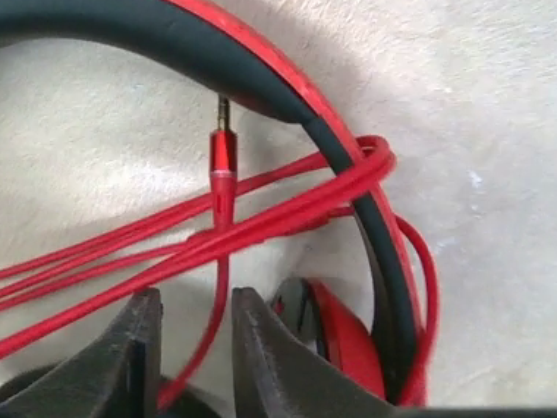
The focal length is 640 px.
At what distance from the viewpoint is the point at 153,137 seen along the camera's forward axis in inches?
7.24

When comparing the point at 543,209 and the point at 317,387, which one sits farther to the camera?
the point at 543,209

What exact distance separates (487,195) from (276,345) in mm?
113

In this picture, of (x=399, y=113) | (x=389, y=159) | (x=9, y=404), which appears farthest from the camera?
(x=399, y=113)

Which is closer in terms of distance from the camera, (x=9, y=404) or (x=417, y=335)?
(x=9, y=404)

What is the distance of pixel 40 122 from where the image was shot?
180 mm

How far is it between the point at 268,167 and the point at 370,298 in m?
0.056

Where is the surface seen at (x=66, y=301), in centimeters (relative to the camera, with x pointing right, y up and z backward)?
(-7.1, -3.1, -20.6)

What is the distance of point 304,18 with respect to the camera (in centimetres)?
17.2

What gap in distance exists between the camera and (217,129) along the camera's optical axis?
166 millimetres

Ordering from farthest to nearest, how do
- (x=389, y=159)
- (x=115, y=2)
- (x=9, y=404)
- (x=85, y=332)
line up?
(x=85, y=332) → (x=389, y=159) → (x=115, y=2) → (x=9, y=404)

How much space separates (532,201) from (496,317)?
0.137 feet

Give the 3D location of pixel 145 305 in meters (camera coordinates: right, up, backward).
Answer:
(-0.027, -0.020, -0.128)

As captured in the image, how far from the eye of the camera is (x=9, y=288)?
0.662 ft

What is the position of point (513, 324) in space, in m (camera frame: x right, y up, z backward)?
(0.076, -0.038, -0.217)

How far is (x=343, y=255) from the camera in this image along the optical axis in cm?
20.3

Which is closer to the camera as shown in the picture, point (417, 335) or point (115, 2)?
point (115, 2)

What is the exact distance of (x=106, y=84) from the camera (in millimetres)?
177

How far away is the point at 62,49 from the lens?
17.2cm

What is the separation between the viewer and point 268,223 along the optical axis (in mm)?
160

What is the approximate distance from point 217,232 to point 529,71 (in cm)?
9.4

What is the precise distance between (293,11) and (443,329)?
0.375 ft

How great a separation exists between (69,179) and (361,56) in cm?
9.2
